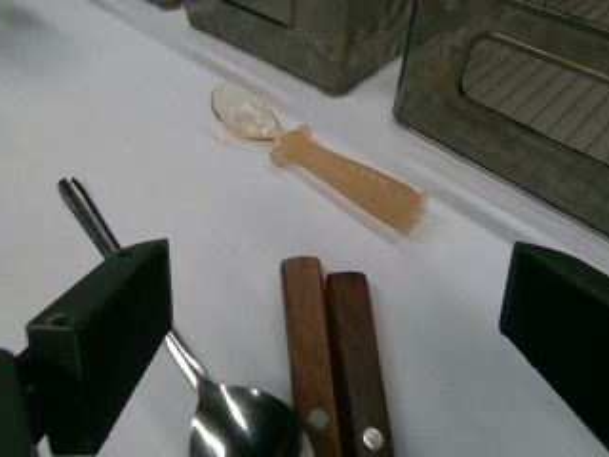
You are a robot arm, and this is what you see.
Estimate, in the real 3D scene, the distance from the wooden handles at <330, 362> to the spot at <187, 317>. 6.0 cm
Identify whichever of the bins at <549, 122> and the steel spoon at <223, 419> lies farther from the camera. the bins
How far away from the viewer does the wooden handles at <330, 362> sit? 13.9 cm
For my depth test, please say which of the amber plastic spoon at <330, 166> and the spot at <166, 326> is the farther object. the amber plastic spoon at <330, 166>
